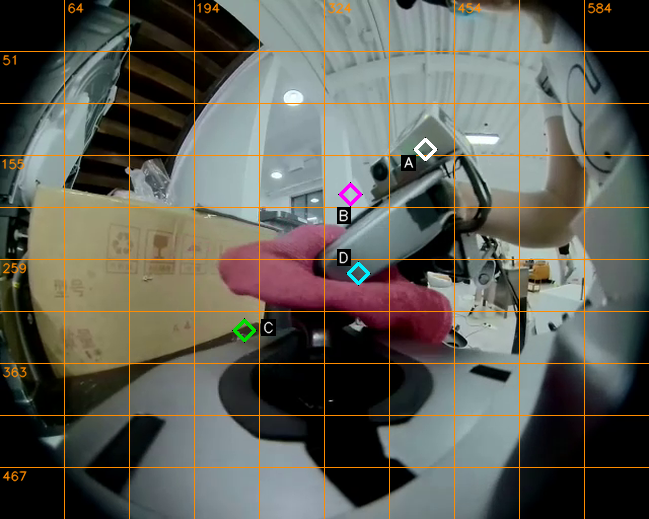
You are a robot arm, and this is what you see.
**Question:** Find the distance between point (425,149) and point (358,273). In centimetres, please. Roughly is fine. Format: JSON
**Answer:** {"answer_cm": 11}

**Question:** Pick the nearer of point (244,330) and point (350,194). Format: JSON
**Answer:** {"answer": "point (244,330)"}

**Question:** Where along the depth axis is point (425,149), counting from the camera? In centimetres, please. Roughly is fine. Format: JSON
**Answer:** {"answer_cm": 9}

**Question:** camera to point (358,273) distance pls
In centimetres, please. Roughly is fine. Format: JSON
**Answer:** {"answer_cm": 8}

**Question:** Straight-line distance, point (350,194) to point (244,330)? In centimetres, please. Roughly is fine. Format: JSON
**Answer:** {"answer_cm": 130}

